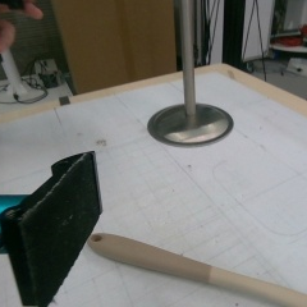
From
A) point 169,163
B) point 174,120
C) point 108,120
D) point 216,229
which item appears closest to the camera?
point 216,229

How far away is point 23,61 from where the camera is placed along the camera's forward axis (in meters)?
2.462

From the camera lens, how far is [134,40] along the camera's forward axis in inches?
73.13

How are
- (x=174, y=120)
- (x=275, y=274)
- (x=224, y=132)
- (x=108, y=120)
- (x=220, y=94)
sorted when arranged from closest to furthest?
(x=275, y=274)
(x=224, y=132)
(x=174, y=120)
(x=108, y=120)
(x=220, y=94)

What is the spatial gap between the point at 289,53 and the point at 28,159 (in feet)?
9.554

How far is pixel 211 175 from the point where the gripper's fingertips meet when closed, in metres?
0.259

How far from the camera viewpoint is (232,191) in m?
0.334

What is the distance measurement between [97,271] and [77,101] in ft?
1.481

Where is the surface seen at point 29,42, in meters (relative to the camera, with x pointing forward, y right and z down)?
(2.419, -0.999, -0.908)

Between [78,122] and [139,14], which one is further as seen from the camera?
[139,14]

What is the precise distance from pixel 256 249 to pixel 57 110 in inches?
18.00

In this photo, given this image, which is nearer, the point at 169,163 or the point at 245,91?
the point at 169,163

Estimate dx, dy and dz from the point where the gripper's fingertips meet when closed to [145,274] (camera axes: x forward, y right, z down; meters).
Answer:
(0.151, -0.031, 0.106)

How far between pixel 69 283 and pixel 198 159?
221 millimetres

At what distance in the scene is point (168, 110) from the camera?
517 millimetres

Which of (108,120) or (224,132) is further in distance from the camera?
(108,120)

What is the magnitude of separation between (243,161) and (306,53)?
2.779 metres

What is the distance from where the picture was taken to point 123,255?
0.880 feet

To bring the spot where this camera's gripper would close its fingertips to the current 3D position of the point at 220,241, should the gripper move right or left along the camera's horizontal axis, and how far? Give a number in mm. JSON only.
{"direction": "right", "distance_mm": 45}

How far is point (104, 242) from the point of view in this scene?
0.280 m

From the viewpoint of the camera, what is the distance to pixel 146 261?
0.853ft

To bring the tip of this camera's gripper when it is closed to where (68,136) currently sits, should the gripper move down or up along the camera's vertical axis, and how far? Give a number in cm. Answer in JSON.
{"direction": "up", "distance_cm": 3.5}

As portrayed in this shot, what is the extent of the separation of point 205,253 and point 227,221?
0.155ft

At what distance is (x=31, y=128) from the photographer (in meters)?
0.524

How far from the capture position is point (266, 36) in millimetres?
2330

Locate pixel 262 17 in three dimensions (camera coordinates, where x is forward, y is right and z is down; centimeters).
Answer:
(221.4, 91.3, -114.1)

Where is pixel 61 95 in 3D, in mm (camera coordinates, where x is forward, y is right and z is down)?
(2073, -639, -414)
